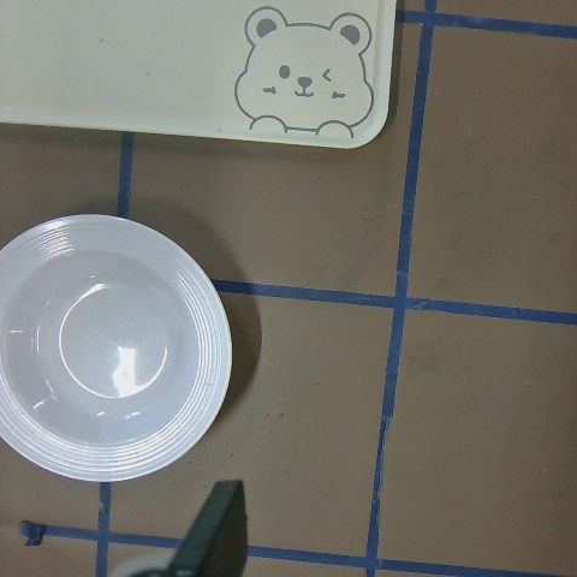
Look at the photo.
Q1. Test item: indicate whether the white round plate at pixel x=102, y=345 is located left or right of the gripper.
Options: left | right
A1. left

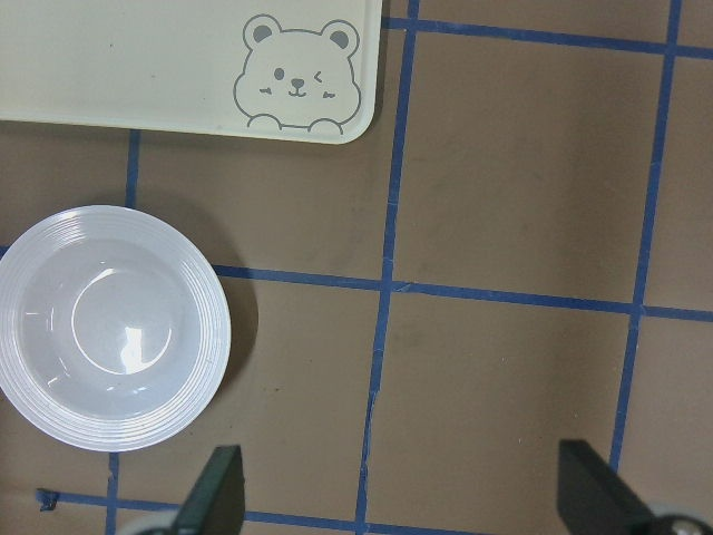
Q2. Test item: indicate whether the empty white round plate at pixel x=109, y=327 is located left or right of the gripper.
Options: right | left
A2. left

